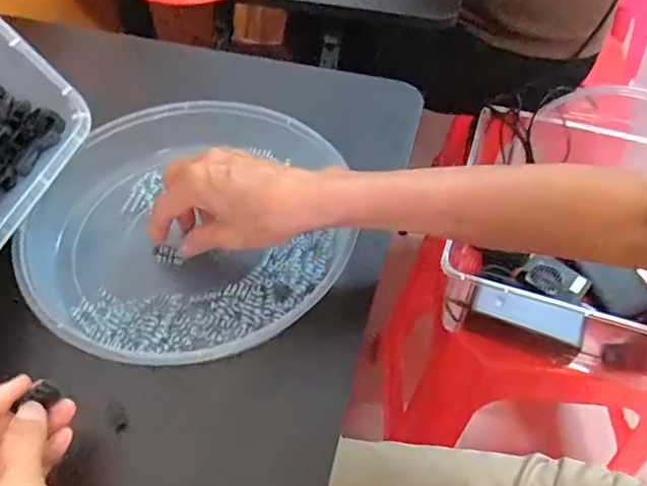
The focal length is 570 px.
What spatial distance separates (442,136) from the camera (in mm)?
1507

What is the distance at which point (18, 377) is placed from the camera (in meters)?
0.302

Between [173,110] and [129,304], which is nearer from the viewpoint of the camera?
[129,304]

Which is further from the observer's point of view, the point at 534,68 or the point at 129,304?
the point at 534,68

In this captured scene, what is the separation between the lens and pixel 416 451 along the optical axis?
1.805 feet

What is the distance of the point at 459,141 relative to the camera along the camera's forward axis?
1.487 meters

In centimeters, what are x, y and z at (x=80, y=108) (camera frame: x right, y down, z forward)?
(-18.1, -10.0, 42.4)

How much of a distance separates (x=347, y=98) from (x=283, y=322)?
11.91 inches

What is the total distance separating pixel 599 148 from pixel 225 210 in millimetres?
617

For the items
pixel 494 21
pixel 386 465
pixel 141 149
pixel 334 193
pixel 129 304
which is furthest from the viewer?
pixel 494 21

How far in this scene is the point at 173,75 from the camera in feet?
1.973

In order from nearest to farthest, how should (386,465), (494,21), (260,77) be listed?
(386,465)
(260,77)
(494,21)

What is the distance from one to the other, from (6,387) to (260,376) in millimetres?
188

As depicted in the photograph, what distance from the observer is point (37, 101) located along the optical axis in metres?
0.417

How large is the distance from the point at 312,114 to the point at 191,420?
33.4 cm

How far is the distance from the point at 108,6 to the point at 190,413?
60.6 centimetres

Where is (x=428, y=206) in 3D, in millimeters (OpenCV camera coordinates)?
(65, -22, 354)

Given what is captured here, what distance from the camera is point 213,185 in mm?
366

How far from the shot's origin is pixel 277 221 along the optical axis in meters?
0.356

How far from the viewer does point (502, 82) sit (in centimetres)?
95.2

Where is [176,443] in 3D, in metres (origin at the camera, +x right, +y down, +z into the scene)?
(-0.105, 0.143, 0.411)

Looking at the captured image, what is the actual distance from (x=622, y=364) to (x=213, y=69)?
1.868 ft
